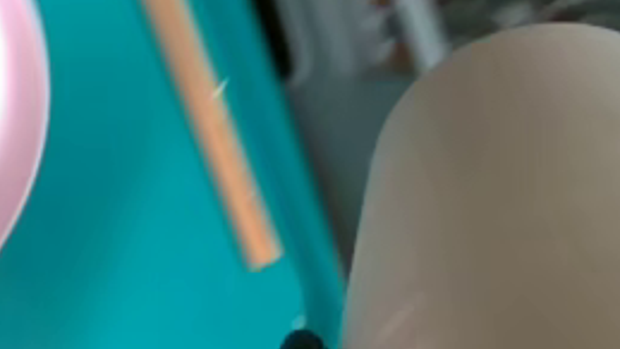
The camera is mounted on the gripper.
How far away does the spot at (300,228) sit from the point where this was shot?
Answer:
37.5 centimeters.
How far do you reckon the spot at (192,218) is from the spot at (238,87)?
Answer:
6.1 centimeters.
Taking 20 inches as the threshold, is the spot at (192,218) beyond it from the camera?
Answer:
Nope.
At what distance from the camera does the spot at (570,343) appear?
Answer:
6.4 centimeters.
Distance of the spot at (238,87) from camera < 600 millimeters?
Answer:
Yep.
